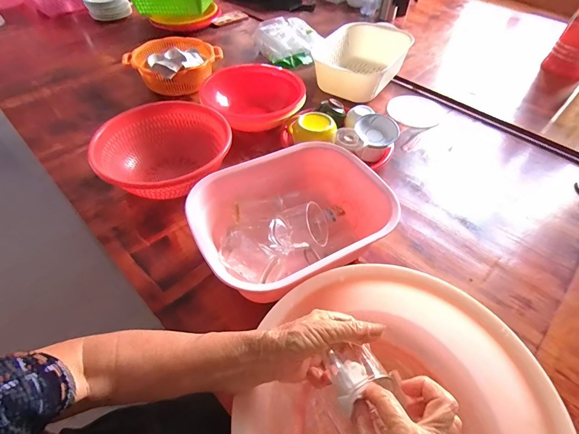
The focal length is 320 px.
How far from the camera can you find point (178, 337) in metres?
0.326

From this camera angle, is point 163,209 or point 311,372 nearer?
point 311,372

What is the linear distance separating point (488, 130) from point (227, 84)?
68.4cm

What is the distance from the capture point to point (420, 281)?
0.408m

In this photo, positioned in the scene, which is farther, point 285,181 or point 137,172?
point 137,172

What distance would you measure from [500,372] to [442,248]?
228 mm

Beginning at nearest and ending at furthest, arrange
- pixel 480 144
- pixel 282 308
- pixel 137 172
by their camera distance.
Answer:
pixel 282 308
pixel 137 172
pixel 480 144

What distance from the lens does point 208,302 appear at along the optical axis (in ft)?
1.618

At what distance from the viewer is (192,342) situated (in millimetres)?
319

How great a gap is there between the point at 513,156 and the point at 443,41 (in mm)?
641

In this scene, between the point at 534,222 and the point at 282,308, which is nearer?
the point at 282,308

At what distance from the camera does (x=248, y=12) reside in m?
1.300

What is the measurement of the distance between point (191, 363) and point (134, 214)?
1.334 feet

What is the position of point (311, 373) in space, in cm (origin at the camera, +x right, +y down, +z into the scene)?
(2.4, 17.0, 34.3)

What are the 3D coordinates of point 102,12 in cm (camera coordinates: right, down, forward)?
(-73.5, -80.1, 124.5)

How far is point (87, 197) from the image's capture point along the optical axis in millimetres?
640

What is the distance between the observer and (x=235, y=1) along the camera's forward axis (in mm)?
1333

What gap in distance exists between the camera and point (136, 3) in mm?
1134

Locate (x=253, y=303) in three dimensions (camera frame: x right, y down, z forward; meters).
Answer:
(-0.055, 0.134, 0.490)

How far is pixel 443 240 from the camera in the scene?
0.589 m

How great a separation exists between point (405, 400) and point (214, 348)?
193 millimetres

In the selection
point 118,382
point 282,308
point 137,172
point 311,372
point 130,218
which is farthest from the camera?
point 137,172

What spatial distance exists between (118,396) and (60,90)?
0.970 m
